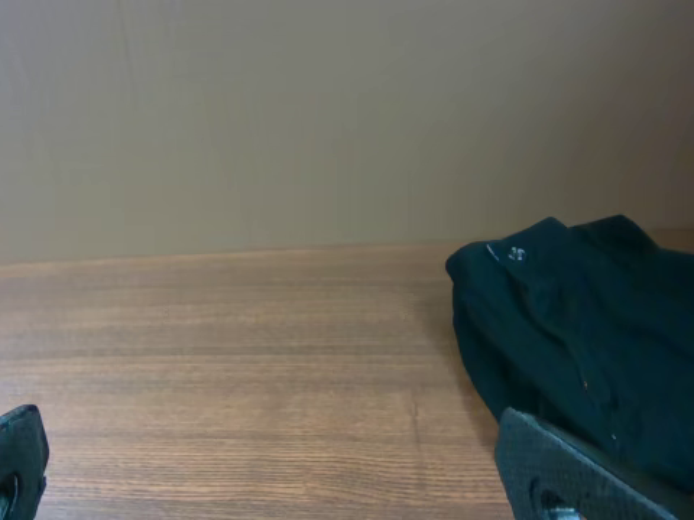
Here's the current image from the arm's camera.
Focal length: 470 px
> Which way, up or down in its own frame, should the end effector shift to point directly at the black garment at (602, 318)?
down
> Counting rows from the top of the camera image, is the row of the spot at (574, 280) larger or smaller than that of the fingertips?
smaller
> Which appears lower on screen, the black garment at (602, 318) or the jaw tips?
the jaw tips
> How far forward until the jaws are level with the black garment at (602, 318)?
8.7 in
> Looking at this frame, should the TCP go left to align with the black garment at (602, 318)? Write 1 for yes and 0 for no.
0
